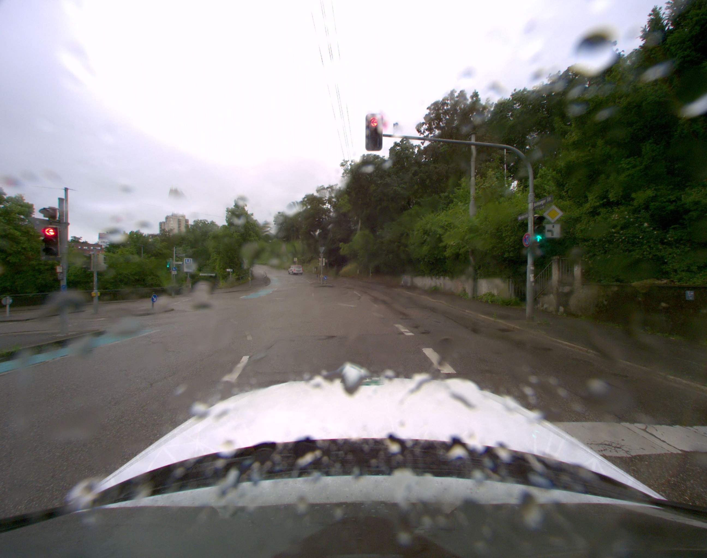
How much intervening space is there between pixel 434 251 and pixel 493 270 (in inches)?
245

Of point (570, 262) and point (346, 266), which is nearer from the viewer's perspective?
point (570, 262)

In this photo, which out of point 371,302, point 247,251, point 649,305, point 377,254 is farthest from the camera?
point 247,251

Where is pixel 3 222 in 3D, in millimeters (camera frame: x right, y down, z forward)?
(-26554, -4065, 19787)

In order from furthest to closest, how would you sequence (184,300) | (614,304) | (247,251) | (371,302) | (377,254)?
(247,251) > (377,254) > (184,300) > (371,302) > (614,304)

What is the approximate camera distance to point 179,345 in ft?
20.7

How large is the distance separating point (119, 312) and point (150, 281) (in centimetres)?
1235

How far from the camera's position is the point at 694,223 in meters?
6.06

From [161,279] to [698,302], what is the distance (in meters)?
33.5

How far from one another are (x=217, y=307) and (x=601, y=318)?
626 inches

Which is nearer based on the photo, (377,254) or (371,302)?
(371,302)

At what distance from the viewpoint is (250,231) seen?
36667 mm

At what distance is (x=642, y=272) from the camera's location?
22.4 ft

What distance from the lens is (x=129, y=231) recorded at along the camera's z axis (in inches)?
3095

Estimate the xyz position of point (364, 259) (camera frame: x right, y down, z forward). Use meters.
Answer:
(0.77, -2.57, 37.57)

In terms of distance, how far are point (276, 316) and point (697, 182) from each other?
12768 millimetres

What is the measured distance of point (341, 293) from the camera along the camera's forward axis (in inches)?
787

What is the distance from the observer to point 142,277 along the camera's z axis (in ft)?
79.2

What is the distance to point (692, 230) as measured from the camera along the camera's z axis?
5.97 m

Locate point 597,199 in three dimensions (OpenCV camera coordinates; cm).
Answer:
(703, -228, 777)

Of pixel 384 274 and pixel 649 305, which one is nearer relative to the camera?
pixel 649 305

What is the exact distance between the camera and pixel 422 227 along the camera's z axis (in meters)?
20.1

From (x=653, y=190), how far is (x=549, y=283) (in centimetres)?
395
